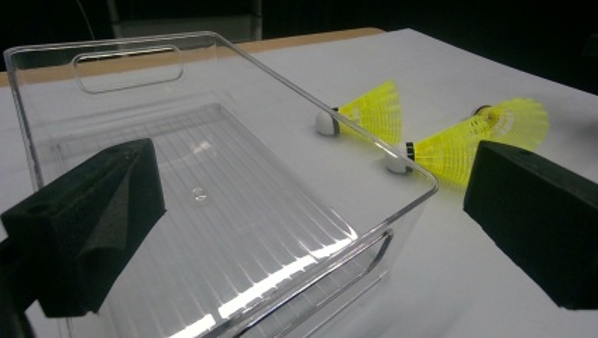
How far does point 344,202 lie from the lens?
0.804 ft

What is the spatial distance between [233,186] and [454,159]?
0.183m

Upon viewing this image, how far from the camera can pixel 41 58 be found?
8.65 inches

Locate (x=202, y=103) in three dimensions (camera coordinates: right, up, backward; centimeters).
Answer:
(-10.4, 7.1, -32.9)

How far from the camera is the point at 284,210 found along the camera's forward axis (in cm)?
23.0

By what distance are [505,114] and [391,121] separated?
0.136 m

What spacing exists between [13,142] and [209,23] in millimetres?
1446

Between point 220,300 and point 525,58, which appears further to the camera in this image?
point 525,58

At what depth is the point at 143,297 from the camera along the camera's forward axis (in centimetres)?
16.8

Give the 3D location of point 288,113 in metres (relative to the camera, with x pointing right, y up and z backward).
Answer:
(-0.009, 0.045, -0.246)

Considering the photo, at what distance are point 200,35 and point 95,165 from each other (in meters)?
0.245

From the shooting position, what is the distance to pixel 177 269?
18.3 cm

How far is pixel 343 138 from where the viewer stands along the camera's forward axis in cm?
19.7

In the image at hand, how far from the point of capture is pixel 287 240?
0.210 meters

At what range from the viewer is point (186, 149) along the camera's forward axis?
0.898ft

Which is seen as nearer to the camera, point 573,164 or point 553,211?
point 553,211

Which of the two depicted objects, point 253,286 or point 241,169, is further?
point 241,169

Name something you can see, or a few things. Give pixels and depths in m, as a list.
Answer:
- bin (213, 204): 0.226 m
